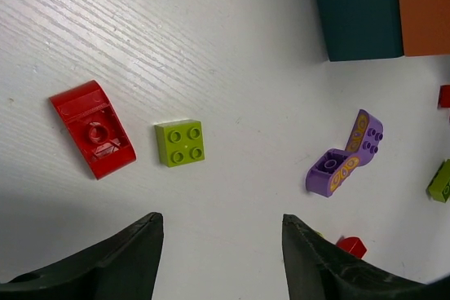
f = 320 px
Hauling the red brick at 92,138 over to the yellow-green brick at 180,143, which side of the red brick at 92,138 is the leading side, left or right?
Right
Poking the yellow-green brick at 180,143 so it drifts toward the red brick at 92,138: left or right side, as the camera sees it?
Right
